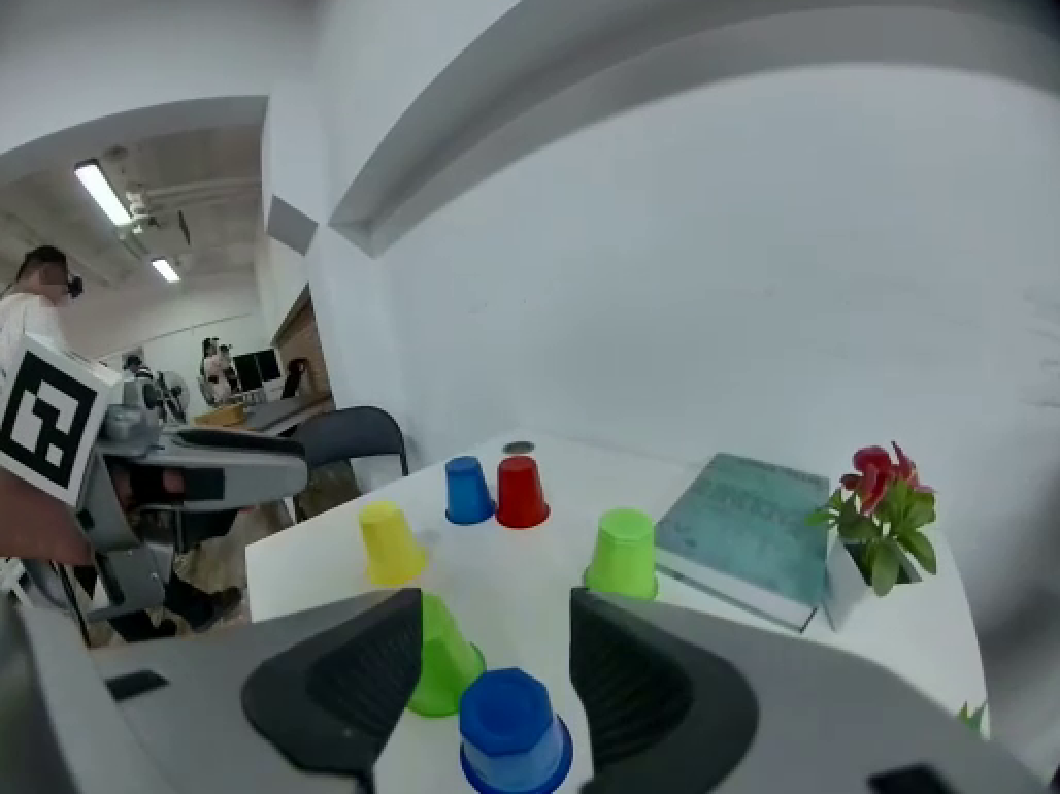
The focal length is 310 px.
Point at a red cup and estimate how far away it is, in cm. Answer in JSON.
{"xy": [520, 508], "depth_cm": 38.5}
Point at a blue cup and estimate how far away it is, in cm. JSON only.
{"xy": [471, 504], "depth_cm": 40.7}
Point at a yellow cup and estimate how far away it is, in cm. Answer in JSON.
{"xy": [396, 559], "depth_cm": 31.8}
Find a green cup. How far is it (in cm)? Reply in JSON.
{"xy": [621, 566], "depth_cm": 24.1}
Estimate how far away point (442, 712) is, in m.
0.184
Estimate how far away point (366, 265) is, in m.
1.053
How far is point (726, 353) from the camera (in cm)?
37.1
